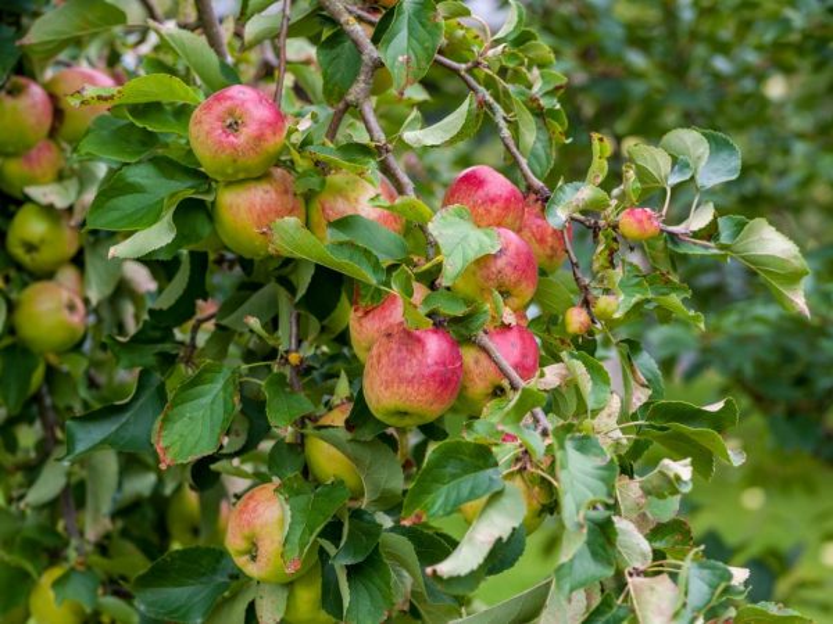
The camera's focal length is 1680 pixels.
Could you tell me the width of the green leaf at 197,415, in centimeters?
4.3 centimeters.

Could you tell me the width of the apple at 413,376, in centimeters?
6.8 centimeters.

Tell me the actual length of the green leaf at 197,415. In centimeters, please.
8.0 centimeters.

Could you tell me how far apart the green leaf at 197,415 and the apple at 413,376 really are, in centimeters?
18.2 centimeters.

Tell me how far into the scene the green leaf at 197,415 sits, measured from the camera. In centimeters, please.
113.7 centimeters.

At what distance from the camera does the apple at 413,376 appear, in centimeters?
103.3 centimeters.

